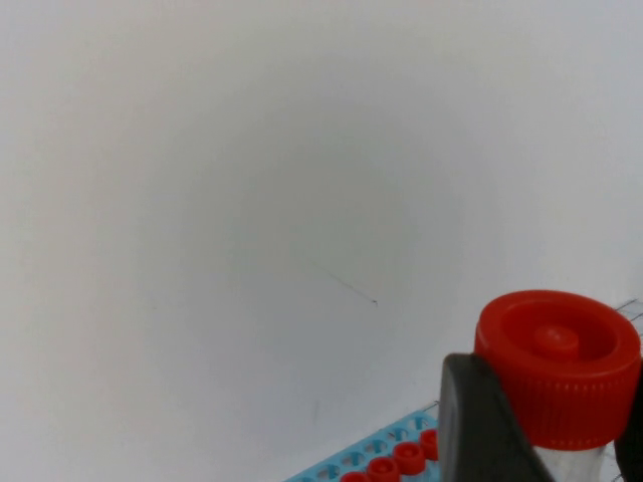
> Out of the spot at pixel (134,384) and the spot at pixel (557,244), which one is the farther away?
Looks like the spot at pixel (557,244).
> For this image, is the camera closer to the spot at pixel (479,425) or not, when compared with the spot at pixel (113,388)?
Yes.
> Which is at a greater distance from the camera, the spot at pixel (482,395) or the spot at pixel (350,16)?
That's the spot at pixel (350,16).
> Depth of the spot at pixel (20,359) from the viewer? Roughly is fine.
Maybe 20 in.
